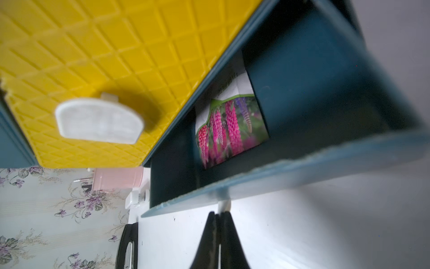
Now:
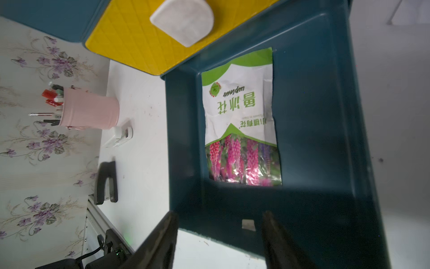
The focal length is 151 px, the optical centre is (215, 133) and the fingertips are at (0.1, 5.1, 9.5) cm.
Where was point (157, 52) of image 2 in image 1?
[117, 151]
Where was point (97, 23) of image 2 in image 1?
[31, 148]
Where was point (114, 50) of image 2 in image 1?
[72, 161]
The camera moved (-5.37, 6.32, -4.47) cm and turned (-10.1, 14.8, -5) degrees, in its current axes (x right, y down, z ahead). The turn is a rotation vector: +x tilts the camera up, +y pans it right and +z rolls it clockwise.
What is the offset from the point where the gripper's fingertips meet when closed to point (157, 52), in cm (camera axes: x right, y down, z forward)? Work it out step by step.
Same point in image 1: (117, 151)
Lens distortion: small
With the camera's turn undone = (117, 151) rotated by (10.1, -14.8, 5) degrees = (48, 113)
Shift in x = 48 - 157 = -109 px
Pixels from centre = 48 - 215 = -167 px
Depth = (focal length · move right - pixels from centre · move ahead) / shift = (151 · (-5.37) - (-167) · (-4.47)) / (-109) = (-810.87 - 746.49) / (-109) = -1557.36 / (-109) = 14.3 cm
Right of the camera ≈ -5.5 cm
Down from the camera ≈ -7.2 cm
From the fingertips = (right, down, depth) - fingertips = (-5.5, -7.2, 14.3) - (0.1, 5.1, 9.5) = (-5.6, -12.3, 4.8) cm
Is that point where the fingertips would close? no
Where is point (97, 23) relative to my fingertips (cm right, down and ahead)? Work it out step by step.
Same point in image 1: (31, 148)
Lens distortion: small
With the camera's turn undone = (31, 148) rotated by (10.1, -14.8, 5) degrees = (-118, 95)
Shift in x = -118 - 97 = -215 px
Pixels from centre = -118 - 215 = -333 px
Depth = (focal length · move right - pixels from centre · move ahead) / shift = (151 · (-5.37) - (-333) · (-4.47)) / (-215) = (-810.87 - 1488.51) / (-215) = -2299.38 / (-215) = 10.7 cm
Right of the camera ≈ -8.5 cm
Down from the camera ≈ -7.3 cm
From the fingertips = (right, down, depth) - fingertips = (-8.5, -7.3, 10.7) - (0.1, 5.1, 9.5) = (-8.6, -12.4, 1.2) cm
Is that point where the fingertips would close? no
